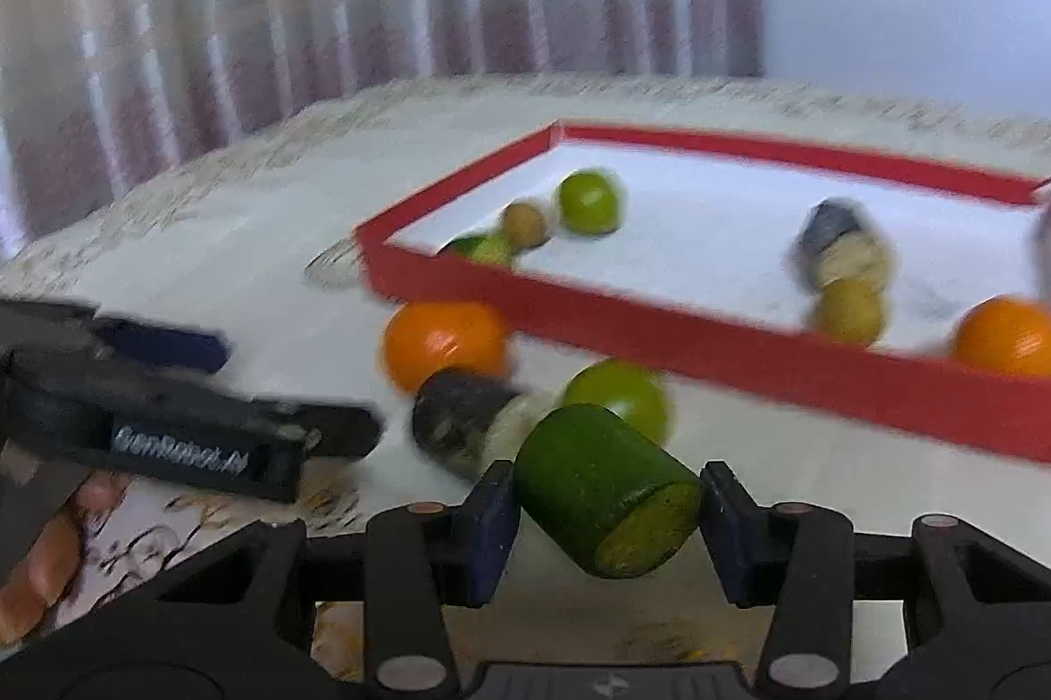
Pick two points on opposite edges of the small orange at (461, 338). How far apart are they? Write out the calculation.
True span ≈ 4.4 cm
Edges: (383, 353), (506, 330)
Apparent span = √((506 - 383)² + (353 - 330)²) = 125 px
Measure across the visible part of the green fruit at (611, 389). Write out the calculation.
True span ≈ 3.1 cm
Edges: (576, 375), (670, 414)
Apparent span = √((670 - 576)² + (414 - 375)²) = 102 px
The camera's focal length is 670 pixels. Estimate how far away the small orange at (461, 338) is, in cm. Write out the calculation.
Depth = focal length × true span / apparent span = 670 × 4.4 / 125 = 23.6 cm
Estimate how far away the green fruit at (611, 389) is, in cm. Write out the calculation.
Depth = focal length × true span / apparent span = 670 × 3.1 / 102 = 20.4 cm
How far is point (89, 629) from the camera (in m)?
0.050
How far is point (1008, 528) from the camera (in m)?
0.168
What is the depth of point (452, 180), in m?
0.356
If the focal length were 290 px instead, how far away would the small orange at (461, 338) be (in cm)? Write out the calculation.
Depth = focal length × true span / apparent span = 290 × 4.4 / 125 = 10.2 cm
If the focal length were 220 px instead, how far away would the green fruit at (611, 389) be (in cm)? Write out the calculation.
Depth = focal length × true span / apparent span = 220 × 3.1 / 102 = 6.7 cm
